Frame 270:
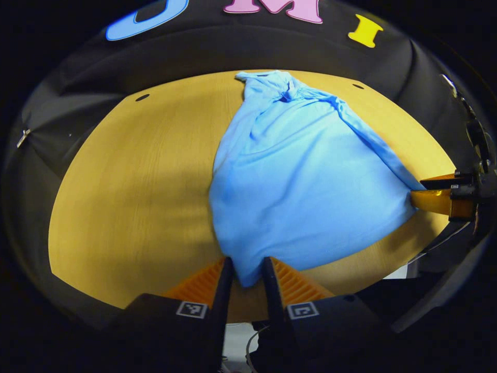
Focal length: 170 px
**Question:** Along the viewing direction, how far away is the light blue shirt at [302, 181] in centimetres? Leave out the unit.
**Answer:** 18.3

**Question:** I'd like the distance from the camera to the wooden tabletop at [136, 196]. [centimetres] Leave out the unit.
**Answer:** 18.2

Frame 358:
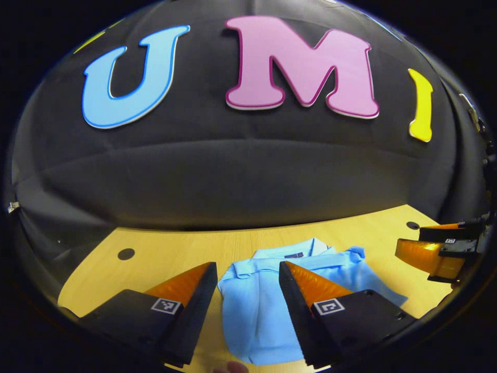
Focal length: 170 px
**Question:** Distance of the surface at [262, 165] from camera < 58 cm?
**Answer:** Yep

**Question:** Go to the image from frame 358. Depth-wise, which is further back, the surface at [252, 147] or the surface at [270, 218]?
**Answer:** surface at [270, 218]

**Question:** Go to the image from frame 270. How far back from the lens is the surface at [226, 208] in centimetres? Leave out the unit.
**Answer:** 16.8

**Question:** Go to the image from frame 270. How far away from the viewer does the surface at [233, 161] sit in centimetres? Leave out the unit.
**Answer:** 20.2

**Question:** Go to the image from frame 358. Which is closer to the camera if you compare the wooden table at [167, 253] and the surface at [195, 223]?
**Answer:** wooden table at [167, 253]

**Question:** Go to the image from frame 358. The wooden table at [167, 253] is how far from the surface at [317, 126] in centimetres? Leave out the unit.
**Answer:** 45.1

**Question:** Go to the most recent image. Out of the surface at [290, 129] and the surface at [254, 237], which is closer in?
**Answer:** surface at [290, 129]

